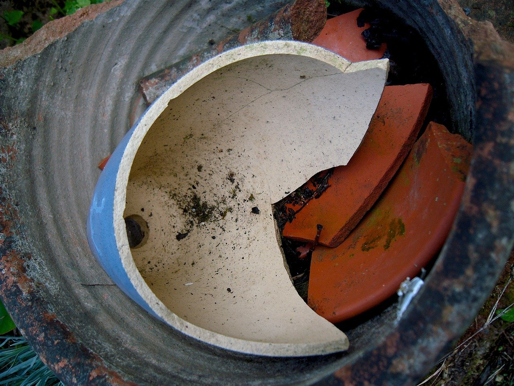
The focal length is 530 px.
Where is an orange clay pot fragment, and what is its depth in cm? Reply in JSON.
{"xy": [394, 230], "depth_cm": 30.6}
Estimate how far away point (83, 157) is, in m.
0.388
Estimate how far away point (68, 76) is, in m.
0.372
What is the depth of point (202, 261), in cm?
37.0
